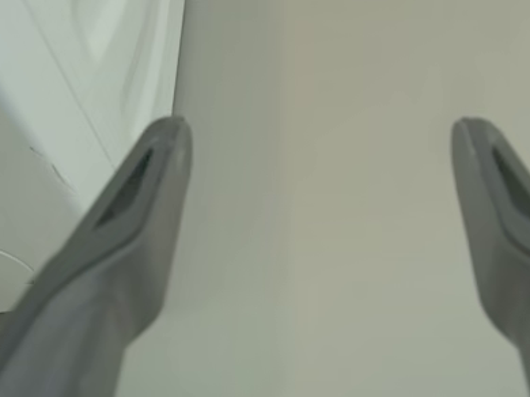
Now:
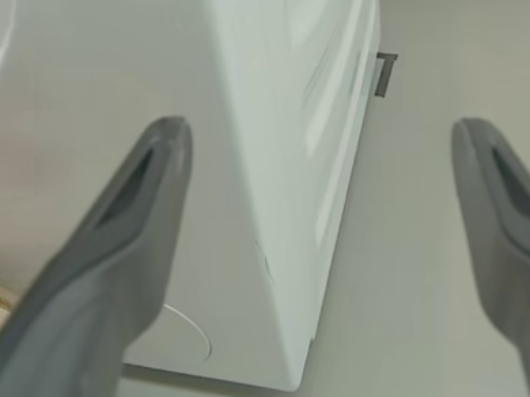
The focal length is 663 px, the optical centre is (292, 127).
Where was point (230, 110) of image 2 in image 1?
out of view
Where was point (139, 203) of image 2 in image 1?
on the gripper
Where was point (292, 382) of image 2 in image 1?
hidden
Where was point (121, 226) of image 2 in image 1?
on the gripper
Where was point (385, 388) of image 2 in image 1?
[237, 278]
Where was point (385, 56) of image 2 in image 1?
out of view
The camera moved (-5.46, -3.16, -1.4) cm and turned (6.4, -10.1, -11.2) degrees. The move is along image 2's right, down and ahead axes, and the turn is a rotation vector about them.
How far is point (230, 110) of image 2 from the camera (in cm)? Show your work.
In image 1: out of view, so can't triangulate
Estimated depth ≈ 31.6 cm
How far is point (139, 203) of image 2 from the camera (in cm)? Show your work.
In image 1: it moves with the camera, so can't triangulate
Estimated depth ≈ 8.9 cm
